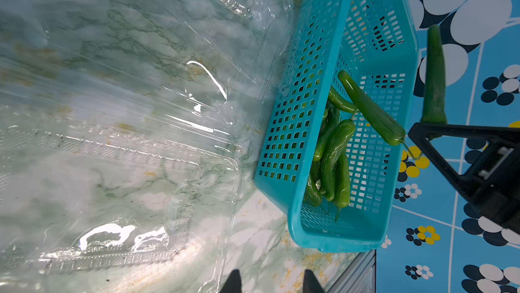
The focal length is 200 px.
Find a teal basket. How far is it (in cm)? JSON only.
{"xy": [355, 35], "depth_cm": 36.7}
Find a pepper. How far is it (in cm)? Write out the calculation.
Pixel: (389, 129)
Opposite edges: (340, 80), (402, 142)
Apparent size = sqrt((402 - 340)^2 + (142 - 80)^2) = 88 px
Physical size ≈ 10.6 cm
Depth = focal length * physical size / apparent size = 200 * 10.6 / 88 = 24.1 cm
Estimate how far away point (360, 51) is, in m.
0.397
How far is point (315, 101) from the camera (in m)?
0.189
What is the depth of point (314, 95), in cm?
19.4
